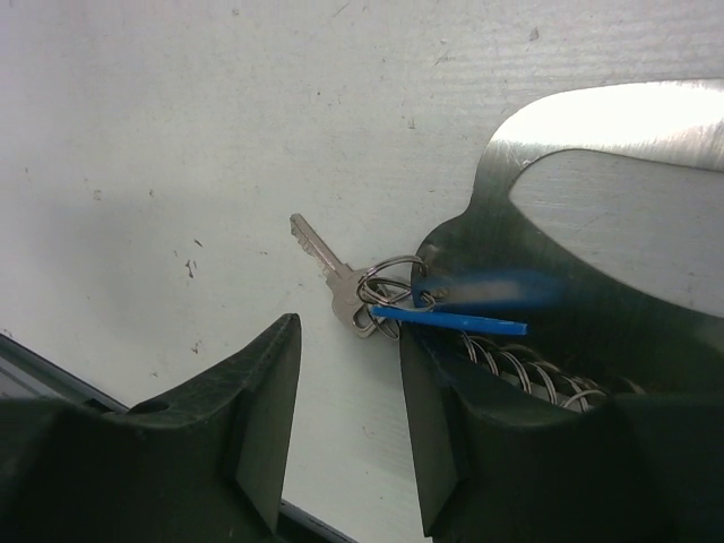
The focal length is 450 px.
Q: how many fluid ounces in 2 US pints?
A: 2 US pints is 32 US fluid ounces.
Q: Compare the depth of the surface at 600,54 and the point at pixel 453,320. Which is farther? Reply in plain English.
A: Comparing the surface at 600,54 with the point at pixel 453,320, the object at greater depth is the point at pixel 453,320.
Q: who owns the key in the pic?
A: can't tell from a photo
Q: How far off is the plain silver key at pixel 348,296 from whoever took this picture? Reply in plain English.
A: From where the picture was taken, the plain silver key at pixel 348,296 is about 164 mm away.
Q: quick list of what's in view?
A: silver key, metal rings, blue tag-like piece, metal plate with a cutout, wire coil, dark gripper fingers, pale surface
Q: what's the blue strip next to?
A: It's right next to the metal rings attached to the silver key.
